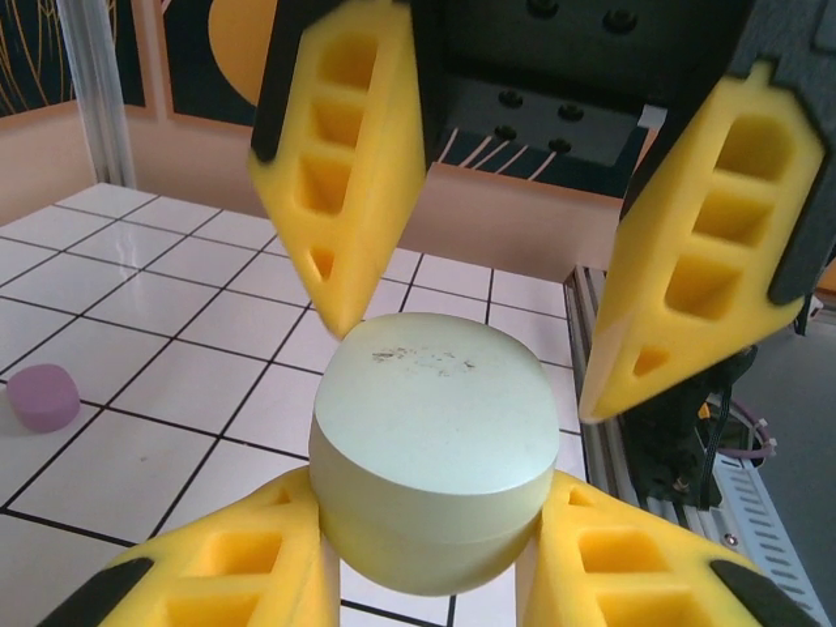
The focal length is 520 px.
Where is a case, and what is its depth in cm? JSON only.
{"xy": [431, 451], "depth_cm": 7.2}
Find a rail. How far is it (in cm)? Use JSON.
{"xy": [610, 451], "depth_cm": 45.4}
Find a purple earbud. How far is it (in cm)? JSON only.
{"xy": [43, 395], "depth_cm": 38.9}
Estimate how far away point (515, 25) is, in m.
0.11
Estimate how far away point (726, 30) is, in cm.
9.3
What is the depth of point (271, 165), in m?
0.10
